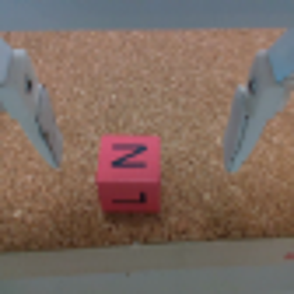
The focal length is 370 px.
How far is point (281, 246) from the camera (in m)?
0.22
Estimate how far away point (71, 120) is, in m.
0.27
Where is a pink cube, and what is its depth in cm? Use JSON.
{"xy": [127, 176], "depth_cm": 19.5}
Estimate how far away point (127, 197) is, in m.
0.20
